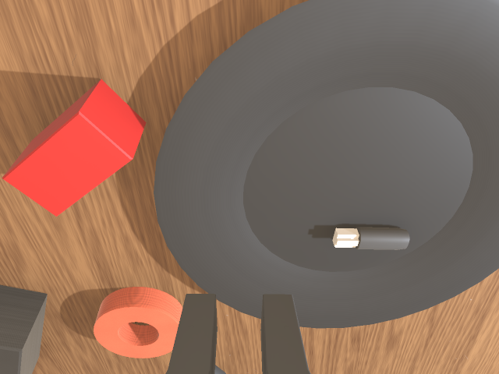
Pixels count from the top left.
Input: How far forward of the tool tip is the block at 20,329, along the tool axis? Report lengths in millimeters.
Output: 85 millimeters.
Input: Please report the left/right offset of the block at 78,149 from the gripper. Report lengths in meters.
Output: Left by 0.077 meters.
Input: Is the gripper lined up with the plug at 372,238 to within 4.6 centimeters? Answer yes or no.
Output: No.
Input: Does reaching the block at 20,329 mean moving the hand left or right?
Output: Left.
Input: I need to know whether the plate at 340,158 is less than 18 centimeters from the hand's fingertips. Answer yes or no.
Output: Yes.
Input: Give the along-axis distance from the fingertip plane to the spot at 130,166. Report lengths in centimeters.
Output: 12.2 centimeters.
